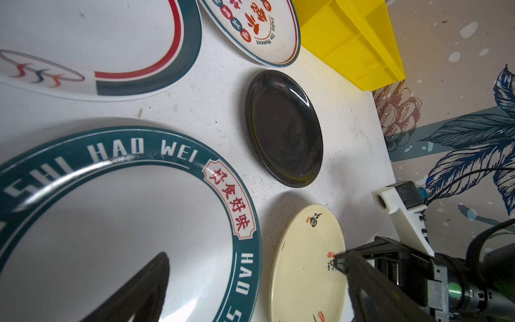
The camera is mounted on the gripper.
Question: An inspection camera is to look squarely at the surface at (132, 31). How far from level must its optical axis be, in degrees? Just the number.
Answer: 86

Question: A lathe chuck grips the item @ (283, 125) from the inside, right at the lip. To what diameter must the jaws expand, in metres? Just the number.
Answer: 0.132

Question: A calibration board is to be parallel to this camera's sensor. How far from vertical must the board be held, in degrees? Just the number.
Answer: 48

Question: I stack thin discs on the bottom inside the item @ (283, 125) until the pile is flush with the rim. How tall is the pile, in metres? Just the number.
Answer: 0.015

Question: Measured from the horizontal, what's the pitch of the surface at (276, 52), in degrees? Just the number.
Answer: 23

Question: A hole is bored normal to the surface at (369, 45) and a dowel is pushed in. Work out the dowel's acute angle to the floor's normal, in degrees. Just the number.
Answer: 78

